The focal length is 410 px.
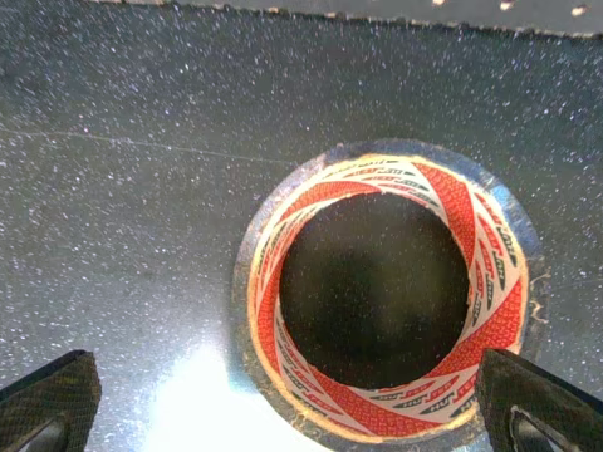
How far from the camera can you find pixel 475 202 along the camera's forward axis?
12.5 centimetres

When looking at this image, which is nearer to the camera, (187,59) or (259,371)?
(259,371)

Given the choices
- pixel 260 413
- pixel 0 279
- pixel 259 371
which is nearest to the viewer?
pixel 259 371

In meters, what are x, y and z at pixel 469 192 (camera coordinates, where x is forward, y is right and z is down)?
(0.123, 0.049, -0.010)

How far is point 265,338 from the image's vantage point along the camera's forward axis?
120mm

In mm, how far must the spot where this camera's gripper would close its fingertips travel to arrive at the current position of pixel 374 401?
63

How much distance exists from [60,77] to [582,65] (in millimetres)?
233

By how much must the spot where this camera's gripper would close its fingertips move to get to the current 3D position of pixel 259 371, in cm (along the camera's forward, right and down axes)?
(1.4, -0.9, 0.9)

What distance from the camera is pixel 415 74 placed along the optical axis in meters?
0.18

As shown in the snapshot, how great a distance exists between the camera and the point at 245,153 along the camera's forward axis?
0.18 meters

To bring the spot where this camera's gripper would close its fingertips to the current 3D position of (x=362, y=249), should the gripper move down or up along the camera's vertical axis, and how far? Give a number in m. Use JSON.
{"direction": "up", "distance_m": 0.022}

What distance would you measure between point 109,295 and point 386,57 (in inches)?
6.26

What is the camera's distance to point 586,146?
0.543ft

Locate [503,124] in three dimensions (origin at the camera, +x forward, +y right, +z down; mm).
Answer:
(170, 82, -41)

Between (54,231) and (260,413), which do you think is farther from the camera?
(54,231)

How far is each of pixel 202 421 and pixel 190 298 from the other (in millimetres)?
50

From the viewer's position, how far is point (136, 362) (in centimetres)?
17.1

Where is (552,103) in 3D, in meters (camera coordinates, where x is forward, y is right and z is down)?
(0.169, 0.101, -0.050)

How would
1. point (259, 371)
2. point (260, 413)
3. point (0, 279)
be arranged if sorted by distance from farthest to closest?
point (0, 279)
point (260, 413)
point (259, 371)

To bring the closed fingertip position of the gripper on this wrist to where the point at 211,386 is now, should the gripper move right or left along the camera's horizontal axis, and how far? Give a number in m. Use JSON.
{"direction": "left", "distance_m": 0.034}

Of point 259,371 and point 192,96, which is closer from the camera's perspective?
point 259,371

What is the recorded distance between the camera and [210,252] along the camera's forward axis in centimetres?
17.5

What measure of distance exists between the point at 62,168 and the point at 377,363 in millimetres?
165

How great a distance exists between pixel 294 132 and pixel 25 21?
0.15 meters

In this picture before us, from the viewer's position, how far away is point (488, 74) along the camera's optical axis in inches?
6.83

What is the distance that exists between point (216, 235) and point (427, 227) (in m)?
0.09

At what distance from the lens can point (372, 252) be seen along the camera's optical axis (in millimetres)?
168
